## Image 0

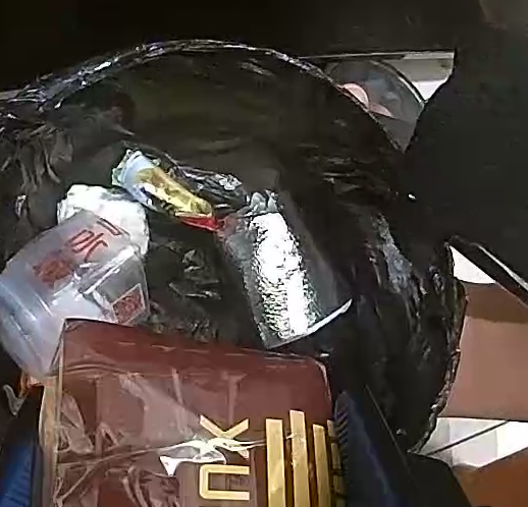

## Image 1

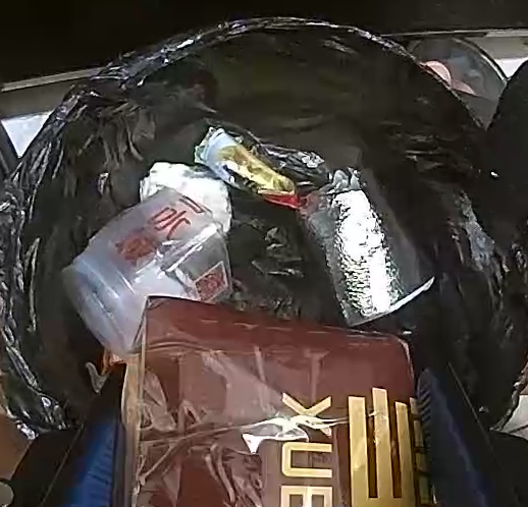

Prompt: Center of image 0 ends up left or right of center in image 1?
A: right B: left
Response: A: right

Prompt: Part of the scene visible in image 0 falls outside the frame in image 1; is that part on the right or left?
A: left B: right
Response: B: right

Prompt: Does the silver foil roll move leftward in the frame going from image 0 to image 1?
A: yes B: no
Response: B: no

